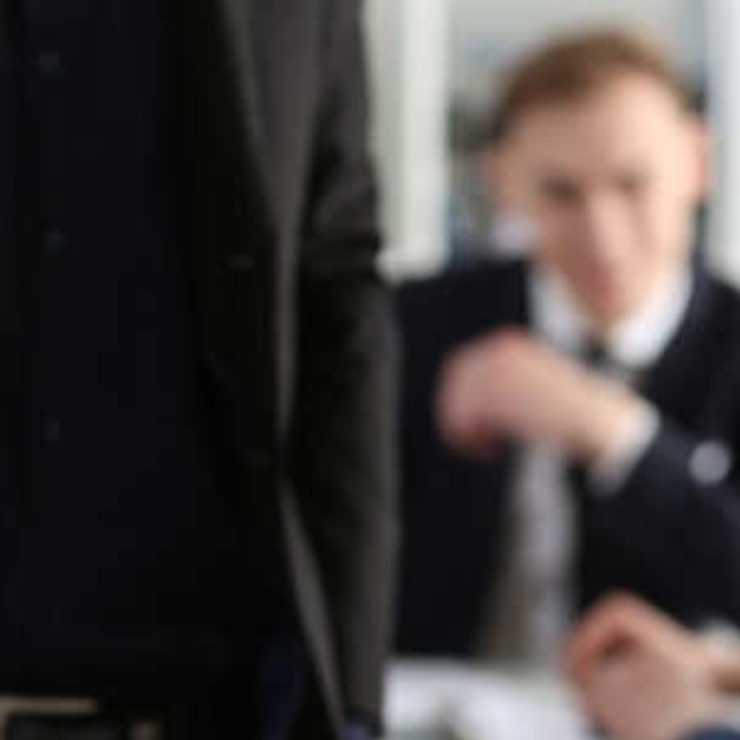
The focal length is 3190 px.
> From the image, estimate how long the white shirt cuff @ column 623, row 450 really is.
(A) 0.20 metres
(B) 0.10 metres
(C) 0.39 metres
B
